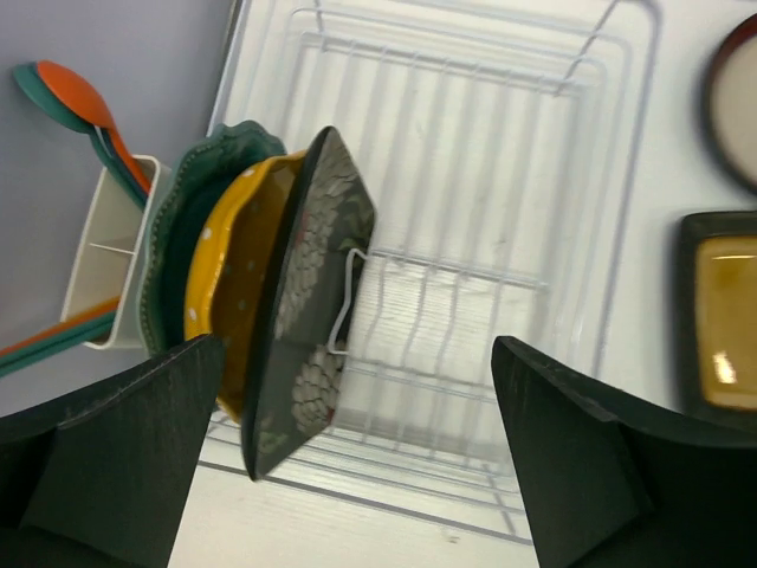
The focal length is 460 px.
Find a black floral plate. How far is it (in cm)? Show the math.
Position in the image: (310, 272)
Edges: (275, 467), (342, 140)
Apparent size = sqrt((342 - 275)^2 + (467 - 140)^2) = 334 px
Real size ≈ 19.4 cm
Distance = focal length * real size / apparent size = 460 * 19.4 / 334 = 26.7 cm
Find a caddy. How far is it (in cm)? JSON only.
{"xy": [108, 253], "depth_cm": 32.0}
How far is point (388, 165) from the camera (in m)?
0.448
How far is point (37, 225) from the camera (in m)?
0.288
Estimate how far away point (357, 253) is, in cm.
38.2
